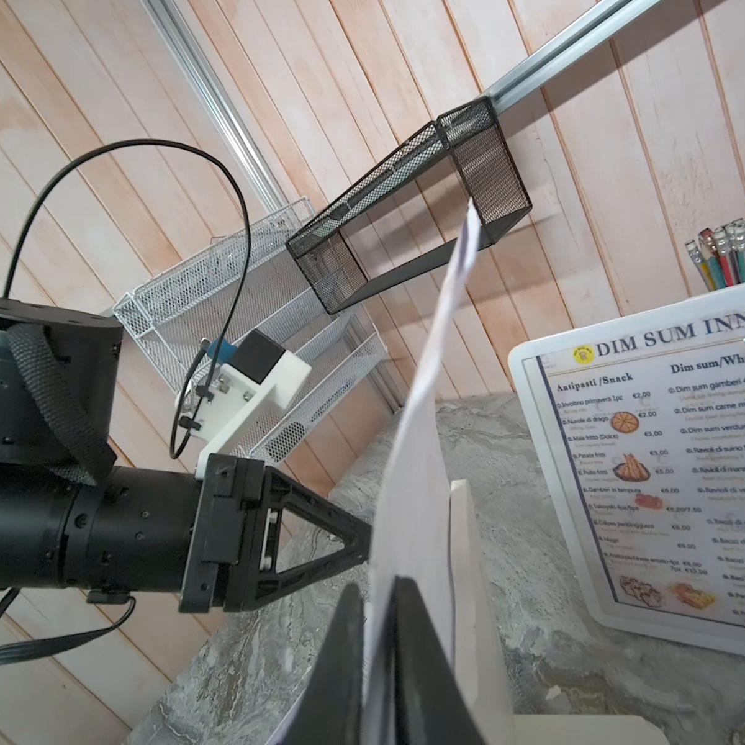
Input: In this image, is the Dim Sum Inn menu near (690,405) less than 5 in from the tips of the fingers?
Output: no
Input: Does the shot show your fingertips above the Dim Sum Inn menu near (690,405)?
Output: no
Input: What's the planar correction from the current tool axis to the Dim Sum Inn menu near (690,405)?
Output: right 7.2 in / down 1.7 in
